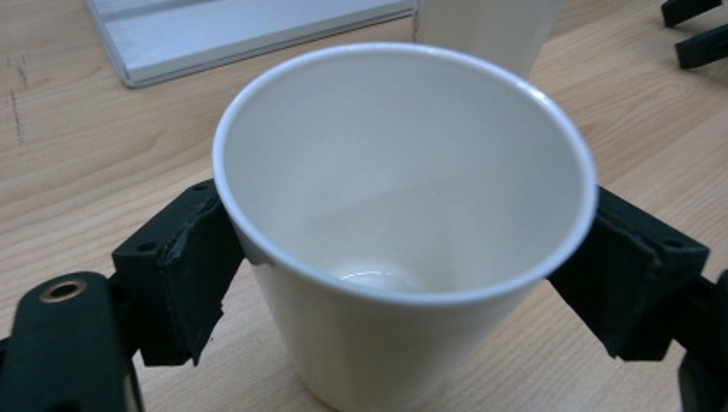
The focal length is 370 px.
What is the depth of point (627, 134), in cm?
25.8
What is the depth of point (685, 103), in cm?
28.7
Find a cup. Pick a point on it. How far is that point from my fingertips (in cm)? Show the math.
Where the fingertips would meet: pixel (397, 212), depth ≈ 11.2 cm
Cup: pixel (493, 30), depth ≈ 18.4 cm
Ahead = object depth - fingertip depth = 18.4 - 11.2 = 7.2 cm
Right of the fingertips ≈ 5.4 cm
Down from the fingertips ≈ -9.0 cm
Total distance = √(ahead² + right² + down²) = √(7.2² + 5.4² + (-9.0)²) = 12.7 cm
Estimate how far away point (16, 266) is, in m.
0.167
